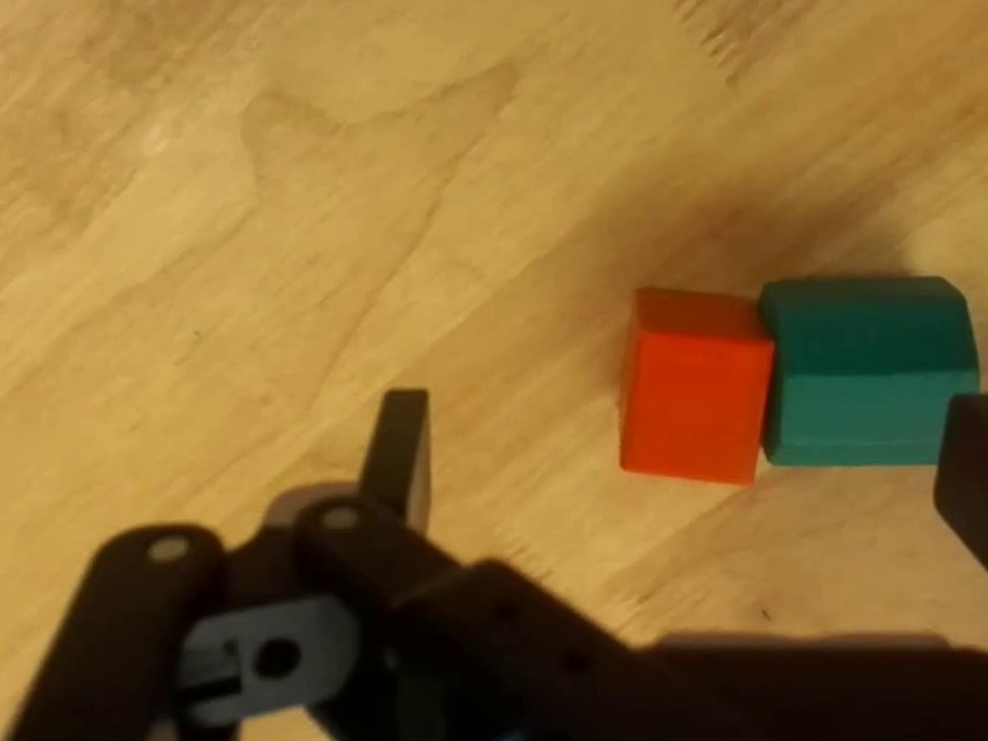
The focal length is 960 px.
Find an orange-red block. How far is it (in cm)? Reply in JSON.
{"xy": [701, 344], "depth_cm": 19.1}
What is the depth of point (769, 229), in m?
0.217
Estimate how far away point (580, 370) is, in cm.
23.2
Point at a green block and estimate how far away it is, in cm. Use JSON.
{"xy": [874, 340], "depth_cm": 19.0}
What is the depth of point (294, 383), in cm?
24.1
